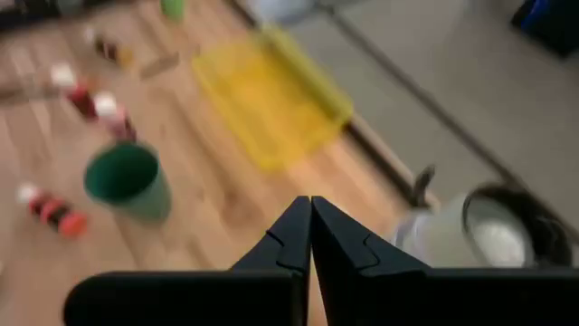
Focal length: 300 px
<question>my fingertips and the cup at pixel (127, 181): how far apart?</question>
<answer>Estimated at 15.1 inches.</answer>
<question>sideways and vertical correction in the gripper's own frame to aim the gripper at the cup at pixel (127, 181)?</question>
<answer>Go 9.3 inches left and 4.6 inches down.</answer>
